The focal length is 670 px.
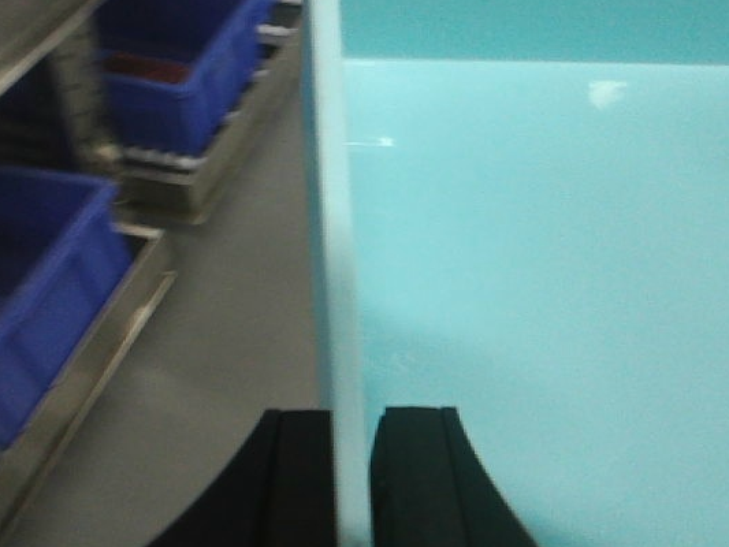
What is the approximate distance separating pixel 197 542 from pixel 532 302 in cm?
15.7

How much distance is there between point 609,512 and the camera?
0.195 meters

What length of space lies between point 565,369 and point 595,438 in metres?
0.021

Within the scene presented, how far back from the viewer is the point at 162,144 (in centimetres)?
133.8

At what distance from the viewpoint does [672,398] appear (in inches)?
8.20

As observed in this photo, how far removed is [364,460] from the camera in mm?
95

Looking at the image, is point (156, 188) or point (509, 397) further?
point (156, 188)

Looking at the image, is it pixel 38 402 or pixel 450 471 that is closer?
pixel 450 471

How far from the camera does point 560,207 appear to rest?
0.218m

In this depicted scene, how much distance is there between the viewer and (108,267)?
108.6 centimetres

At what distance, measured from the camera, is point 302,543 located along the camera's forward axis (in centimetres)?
8.3

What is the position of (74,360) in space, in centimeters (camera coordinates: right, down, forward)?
(-44.7, 13.4, 103.9)

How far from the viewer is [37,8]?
0.790 meters

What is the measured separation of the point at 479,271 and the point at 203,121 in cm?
119.8

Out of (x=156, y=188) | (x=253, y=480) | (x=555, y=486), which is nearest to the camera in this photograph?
(x=253, y=480)

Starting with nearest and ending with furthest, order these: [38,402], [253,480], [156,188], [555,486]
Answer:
[253,480]
[555,486]
[38,402]
[156,188]

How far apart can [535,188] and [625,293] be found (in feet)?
0.142

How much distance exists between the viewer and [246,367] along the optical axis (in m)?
1.240

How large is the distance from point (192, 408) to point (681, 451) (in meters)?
1.065

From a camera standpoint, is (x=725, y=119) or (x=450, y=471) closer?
(x=450, y=471)

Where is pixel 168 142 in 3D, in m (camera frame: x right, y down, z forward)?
(-0.389, -0.260, 1.333)

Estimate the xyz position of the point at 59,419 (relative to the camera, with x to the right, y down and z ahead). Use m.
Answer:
(-0.468, 0.224, 1.037)

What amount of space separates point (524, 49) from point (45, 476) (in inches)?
41.68
